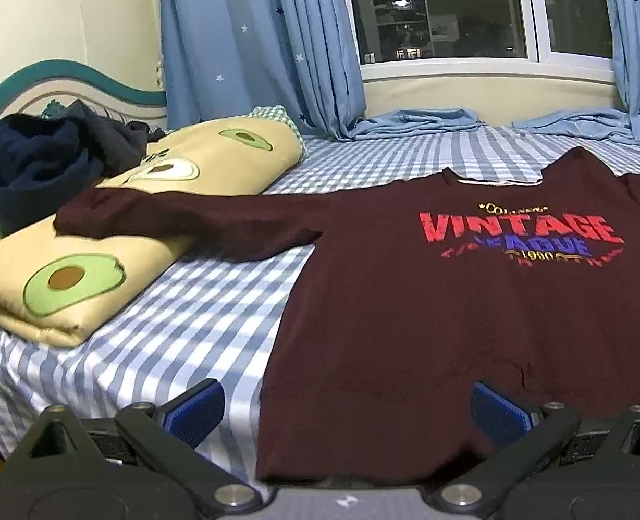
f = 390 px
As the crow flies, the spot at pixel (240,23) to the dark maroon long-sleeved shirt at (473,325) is 167.2 cm.
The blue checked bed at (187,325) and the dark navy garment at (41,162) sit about 46.5 cm from each other.
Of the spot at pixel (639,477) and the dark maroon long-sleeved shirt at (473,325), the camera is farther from the dark maroon long-sleeved shirt at (473,325).
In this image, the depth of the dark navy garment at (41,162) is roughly 54.0 cm.
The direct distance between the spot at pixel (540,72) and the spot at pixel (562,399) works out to 159.8 cm.
